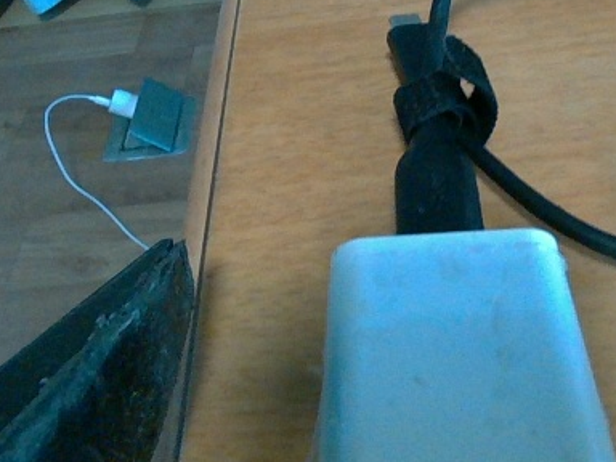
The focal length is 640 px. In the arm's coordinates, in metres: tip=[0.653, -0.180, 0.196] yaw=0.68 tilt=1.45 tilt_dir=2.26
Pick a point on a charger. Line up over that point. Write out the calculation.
Charger: at (461, 377)
Spot straight below the gripper: (434, 271)
Error right in the picture ≈ 0.002 m
Error up in the picture ≈ -0.020 m
Picture right, in the arm's axes = (cos(yaw), sin(yaw)) = (cos(0.68), sin(0.68)) = (0.778, 0.629)
Picture up, in the arm's axes = (-sin(yaw), cos(yaw)) = (-0.629, 0.778)
Move = error right * picture right + error up * picture up = 0.002 * (0.778, 0.629) + (-0.020) * (-0.629, 0.778) = (0.014, -0.014) m
Target = tip + move = (0.653, -0.180) + (0.014, -0.014) = (0.667, -0.194) m
Length of the move = sqrt(0.014^2 + (-0.014)^2) = 0.01980 m
Lined up before moving (within 0.02 m)? 0.01980 < 0.02, so yes
